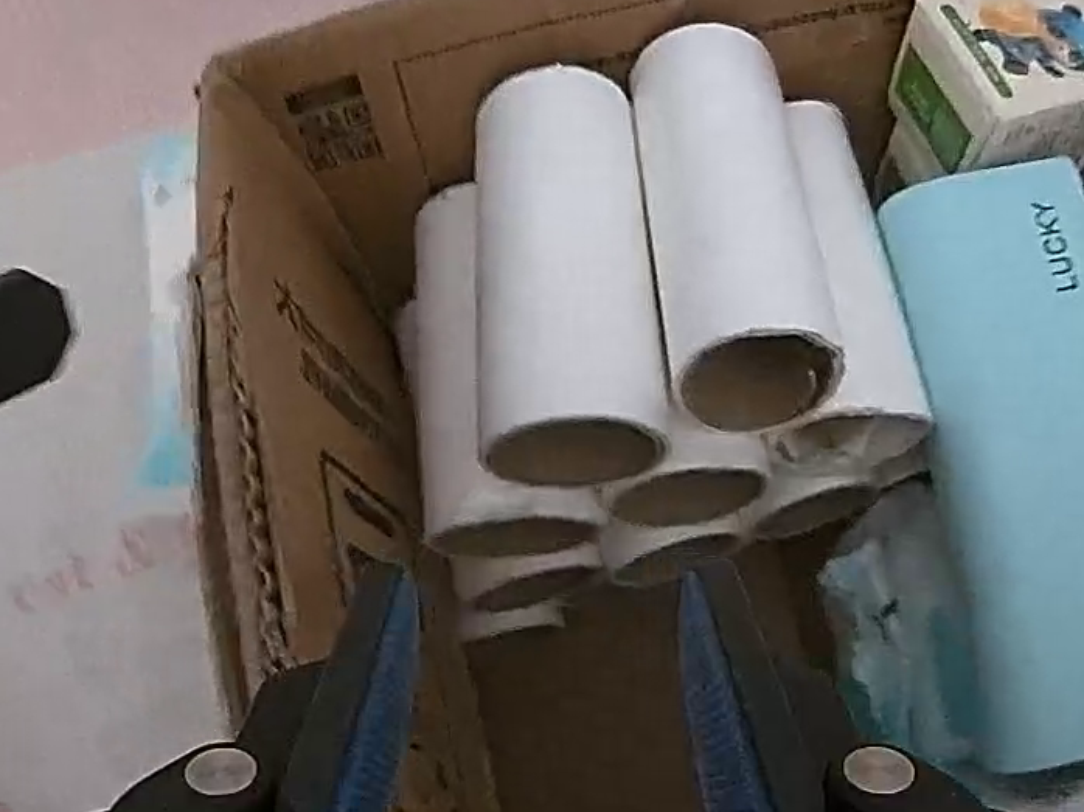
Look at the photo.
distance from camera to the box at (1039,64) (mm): 221
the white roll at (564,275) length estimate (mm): 108
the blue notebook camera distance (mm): 206
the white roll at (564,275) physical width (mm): 42
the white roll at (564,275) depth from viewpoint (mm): 218
